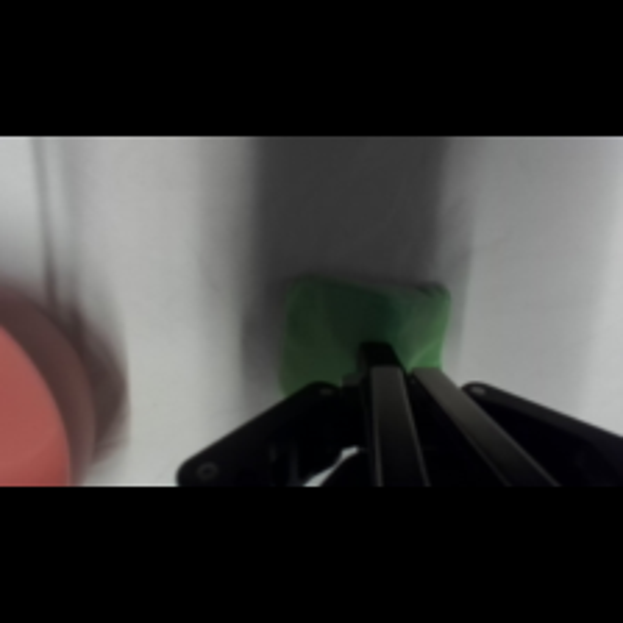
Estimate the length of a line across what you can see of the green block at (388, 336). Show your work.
Real span: about 8.8 cm
Edges: (287, 336), (443, 336)
Apparent span = 443 - 287 = 156 px
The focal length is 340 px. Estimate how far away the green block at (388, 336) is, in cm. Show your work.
Depth = focal length * real span / apparent span = 340 * 8.8 / 156 = 19.2 cm
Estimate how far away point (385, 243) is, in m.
0.197
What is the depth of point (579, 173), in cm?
20.0
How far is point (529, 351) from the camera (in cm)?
21.5
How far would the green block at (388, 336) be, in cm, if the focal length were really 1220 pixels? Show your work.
Depth = focal length * real span / apparent span = 1220 * 8.8 / 156 = 68.8 cm
